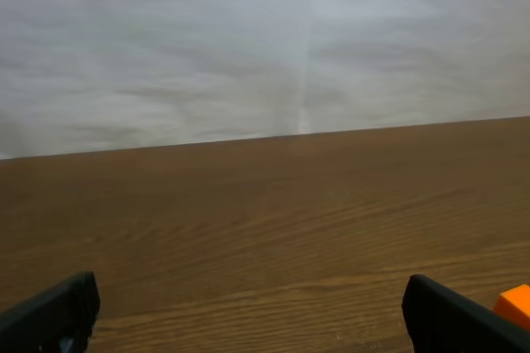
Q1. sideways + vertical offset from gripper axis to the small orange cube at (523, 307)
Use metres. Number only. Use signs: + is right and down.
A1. (+0.186, +0.104)

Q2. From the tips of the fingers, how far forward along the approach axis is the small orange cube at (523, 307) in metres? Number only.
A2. 0.097

